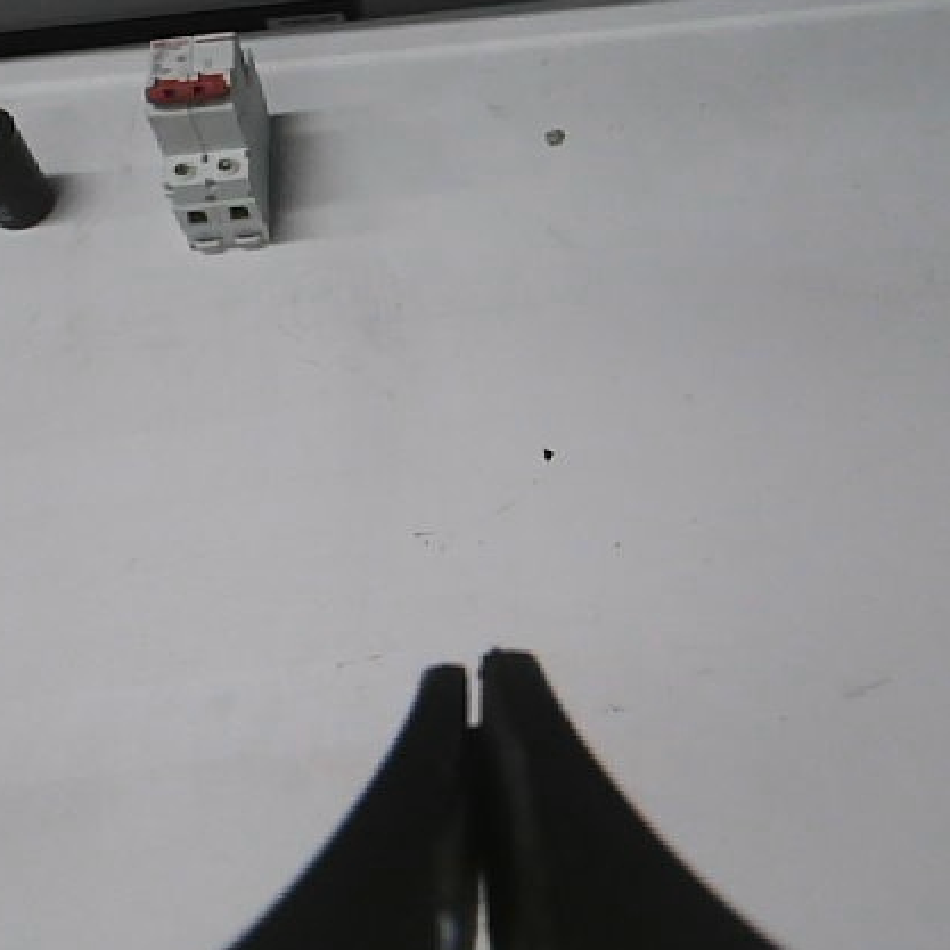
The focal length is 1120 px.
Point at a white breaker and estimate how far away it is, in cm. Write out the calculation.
Location: (208, 101)
Edge pixels: (199, 38), (221, 248)
Span in the image = sqrt((221 - 199)**2 + (248 - 38)**2) = 211 px
Real span ~ 8.5 cm
Distance = focal length * real span / span in the image = 1120 * 8.5 / 211 = 45.1 cm
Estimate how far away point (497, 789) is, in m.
0.090
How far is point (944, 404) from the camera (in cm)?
43.3
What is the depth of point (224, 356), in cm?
46.6
